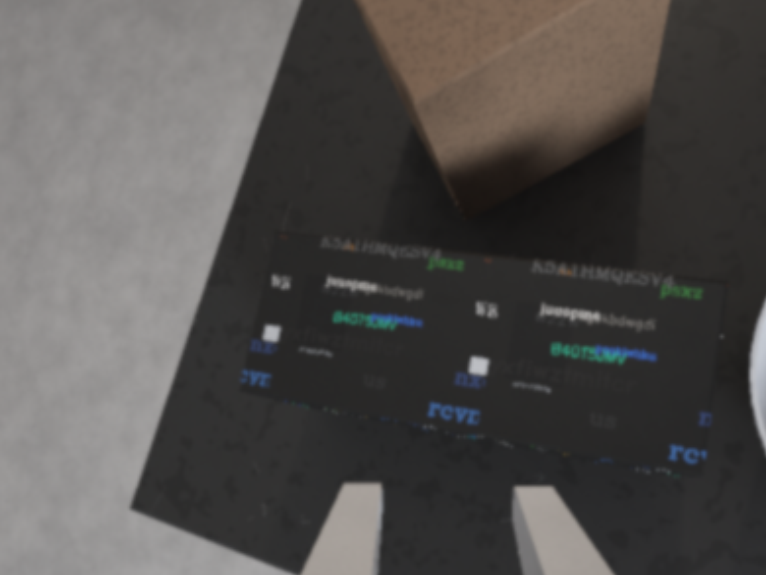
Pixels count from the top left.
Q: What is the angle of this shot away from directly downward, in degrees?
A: 21
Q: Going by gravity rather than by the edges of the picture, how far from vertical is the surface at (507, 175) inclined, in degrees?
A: 0
